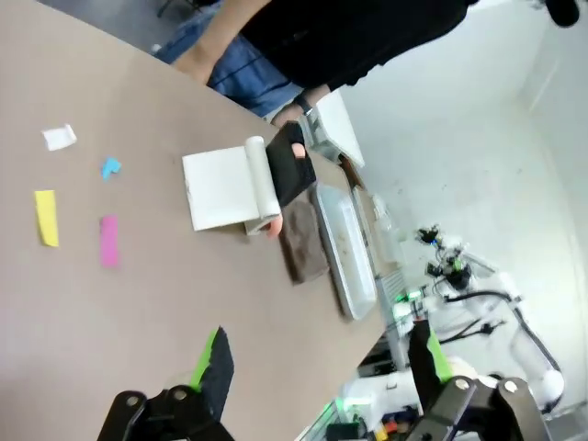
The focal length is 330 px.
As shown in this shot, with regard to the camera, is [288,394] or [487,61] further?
[487,61]

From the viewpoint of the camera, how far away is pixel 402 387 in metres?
0.889

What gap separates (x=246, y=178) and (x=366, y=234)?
1.813m

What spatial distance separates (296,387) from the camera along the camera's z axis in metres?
0.494

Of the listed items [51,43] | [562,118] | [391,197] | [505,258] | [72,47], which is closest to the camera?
[51,43]

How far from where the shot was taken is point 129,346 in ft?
0.883

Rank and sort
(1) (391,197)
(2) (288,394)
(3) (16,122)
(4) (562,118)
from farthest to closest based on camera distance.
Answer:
(1) (391,197)
(4) (562,118)
(2) (288,394)
(3) (16,122)

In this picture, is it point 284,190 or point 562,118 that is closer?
point 284,190

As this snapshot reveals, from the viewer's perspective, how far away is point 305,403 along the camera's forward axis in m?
0.500

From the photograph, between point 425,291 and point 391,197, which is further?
point 391,197

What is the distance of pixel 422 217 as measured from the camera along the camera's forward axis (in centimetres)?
368.8

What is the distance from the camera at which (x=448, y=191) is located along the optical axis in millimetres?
3539

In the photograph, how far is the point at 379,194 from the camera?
3920 mm

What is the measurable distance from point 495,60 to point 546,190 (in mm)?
1611

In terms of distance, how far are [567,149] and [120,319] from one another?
3.605 meters

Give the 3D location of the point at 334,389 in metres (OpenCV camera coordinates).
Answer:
(0.082, 0.329, 0.615)

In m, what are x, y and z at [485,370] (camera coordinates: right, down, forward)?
(2.181, 1.651, 3.112)

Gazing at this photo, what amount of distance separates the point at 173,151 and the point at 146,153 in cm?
5.1

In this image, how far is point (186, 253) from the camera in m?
0.380

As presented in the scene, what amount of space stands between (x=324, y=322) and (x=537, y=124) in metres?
3.740

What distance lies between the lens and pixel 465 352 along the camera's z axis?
3229 mm

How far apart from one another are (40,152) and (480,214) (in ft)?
12.823

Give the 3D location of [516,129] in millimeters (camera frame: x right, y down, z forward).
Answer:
(2557, -1110, 3121)
